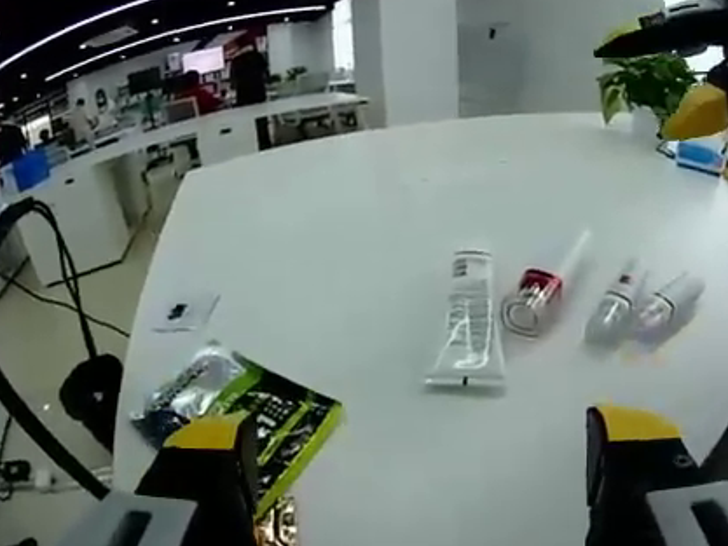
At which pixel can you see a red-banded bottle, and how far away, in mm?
[542, 293], 282 mm

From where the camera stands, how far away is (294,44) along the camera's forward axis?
5.182 metres

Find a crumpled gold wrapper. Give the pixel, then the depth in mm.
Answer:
[271, 545], 166 mm

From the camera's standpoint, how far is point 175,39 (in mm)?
4757

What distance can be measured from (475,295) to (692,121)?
221 mm

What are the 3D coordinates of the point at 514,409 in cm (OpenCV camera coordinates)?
(10.1, 9.6, 22.9)

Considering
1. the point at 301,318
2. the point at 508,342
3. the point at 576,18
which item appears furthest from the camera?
the point at 576,18

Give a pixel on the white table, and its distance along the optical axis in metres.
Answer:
(365, 225), 0.507 metres

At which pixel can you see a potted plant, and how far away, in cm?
[648,82], 73.9 cm

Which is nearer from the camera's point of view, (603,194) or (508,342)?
(508,342)

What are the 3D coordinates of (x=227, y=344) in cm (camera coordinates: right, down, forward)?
(-12.8, 6.7, 32.6)

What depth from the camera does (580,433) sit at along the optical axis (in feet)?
0.649

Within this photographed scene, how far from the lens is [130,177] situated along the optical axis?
8.586 ft

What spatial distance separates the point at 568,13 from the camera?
2043 millimetres

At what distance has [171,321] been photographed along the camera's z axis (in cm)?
36.4

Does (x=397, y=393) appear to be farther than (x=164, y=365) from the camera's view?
No

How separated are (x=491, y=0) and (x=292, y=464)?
3851 mm

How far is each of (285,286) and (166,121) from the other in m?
4.146

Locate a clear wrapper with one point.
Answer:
[185, 386]

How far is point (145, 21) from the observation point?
13.872 ft

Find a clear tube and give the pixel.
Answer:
[468,318]

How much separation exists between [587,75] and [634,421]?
119.99 inches

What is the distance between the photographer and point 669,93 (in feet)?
2.290
